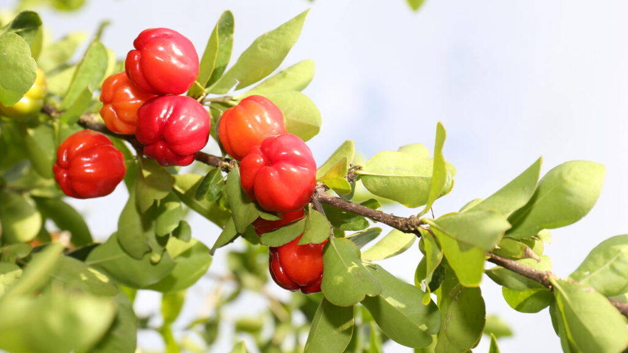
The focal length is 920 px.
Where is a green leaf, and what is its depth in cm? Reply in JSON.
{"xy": [261, 57], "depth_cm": 27.9}
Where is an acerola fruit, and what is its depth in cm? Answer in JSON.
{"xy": [279, 173], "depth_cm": 23.8}
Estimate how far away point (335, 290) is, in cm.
23.7
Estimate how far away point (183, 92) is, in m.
0.265
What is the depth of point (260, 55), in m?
0.279
